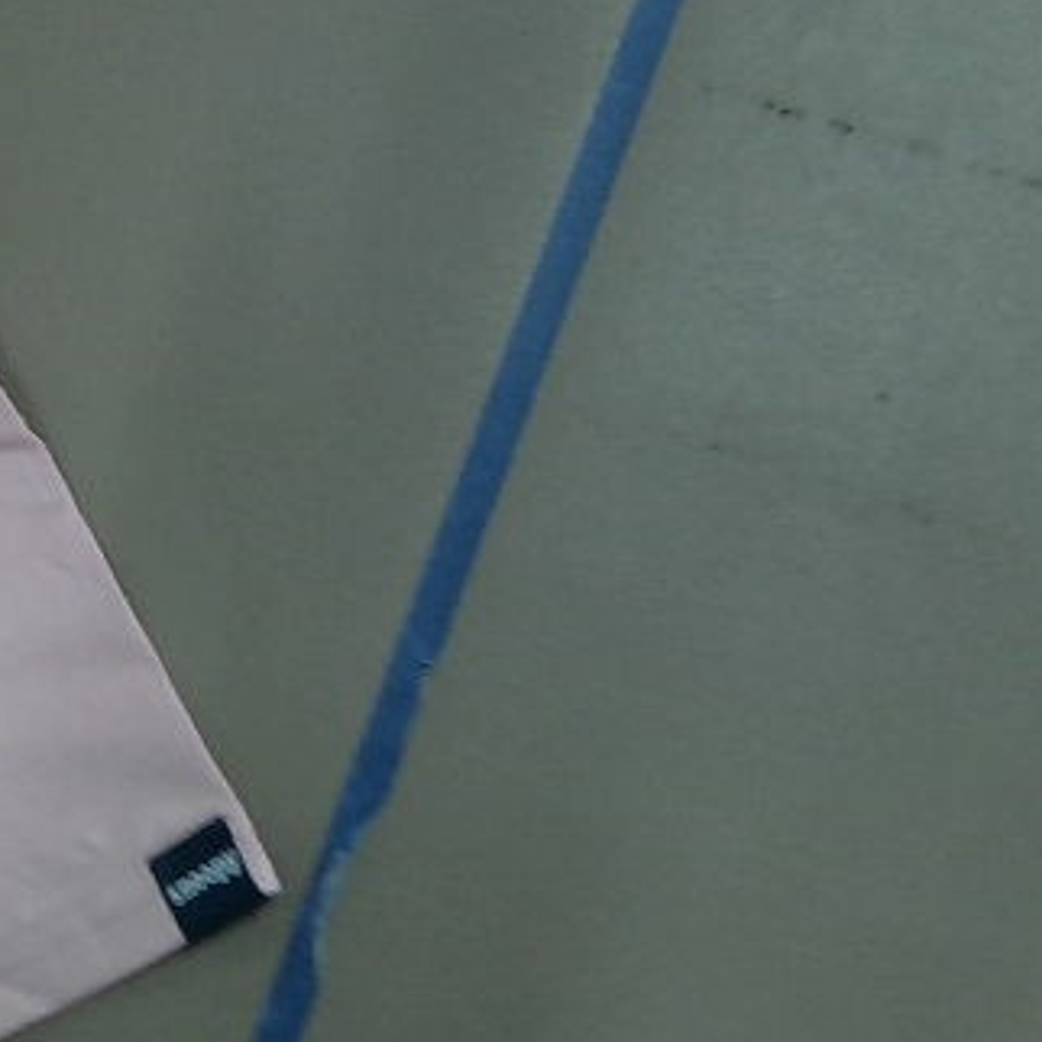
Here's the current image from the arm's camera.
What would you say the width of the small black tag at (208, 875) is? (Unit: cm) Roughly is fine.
2 centimetres
